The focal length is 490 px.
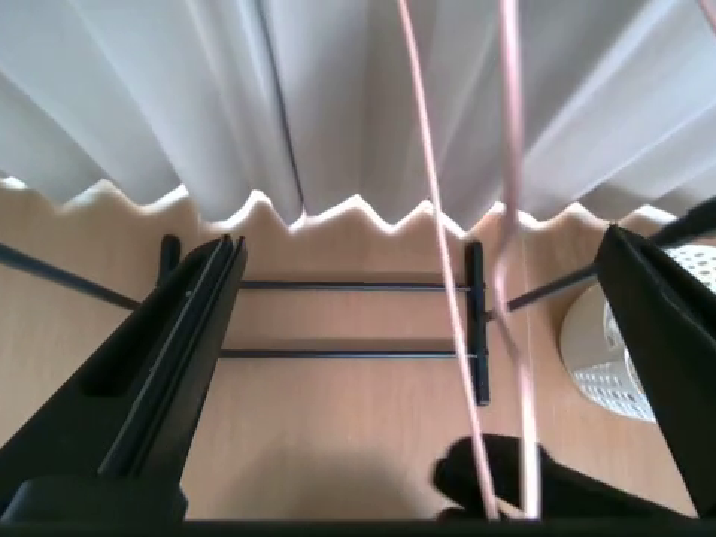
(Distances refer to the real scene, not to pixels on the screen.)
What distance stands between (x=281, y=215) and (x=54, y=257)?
56.1 centimetres

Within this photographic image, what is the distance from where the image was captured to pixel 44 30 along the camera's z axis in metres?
0.625

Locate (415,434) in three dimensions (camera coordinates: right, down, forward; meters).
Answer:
(0.135, 0.392, 1.145)

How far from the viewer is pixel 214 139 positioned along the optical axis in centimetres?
90.2

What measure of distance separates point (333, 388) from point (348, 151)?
1.821ft

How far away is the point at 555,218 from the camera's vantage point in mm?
1304

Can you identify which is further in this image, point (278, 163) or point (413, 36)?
point (278, 163)

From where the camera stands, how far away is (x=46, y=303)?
1189mm

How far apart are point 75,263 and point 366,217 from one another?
721 millimetres

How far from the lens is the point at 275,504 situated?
1.090 m

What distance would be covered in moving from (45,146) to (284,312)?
1.956 ft

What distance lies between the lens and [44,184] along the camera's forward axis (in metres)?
1.113

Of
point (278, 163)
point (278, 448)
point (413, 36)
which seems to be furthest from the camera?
point (278, 448)

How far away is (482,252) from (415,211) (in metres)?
0.208

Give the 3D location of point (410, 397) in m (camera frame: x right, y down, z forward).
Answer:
(0.127, 0.309, 1.167)

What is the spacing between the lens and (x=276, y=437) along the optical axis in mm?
1129

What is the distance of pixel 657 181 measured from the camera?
102.4 cm

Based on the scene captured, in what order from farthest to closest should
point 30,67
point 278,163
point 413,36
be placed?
1. point 278,163
2. point 30,67
3. point 413,36

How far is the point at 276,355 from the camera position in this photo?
1166mm

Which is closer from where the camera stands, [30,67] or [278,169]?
[30,67]

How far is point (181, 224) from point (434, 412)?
780mm

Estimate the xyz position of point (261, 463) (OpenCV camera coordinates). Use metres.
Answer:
(-0.217, 0.440, 1.112)

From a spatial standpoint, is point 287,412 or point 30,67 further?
point 287,412
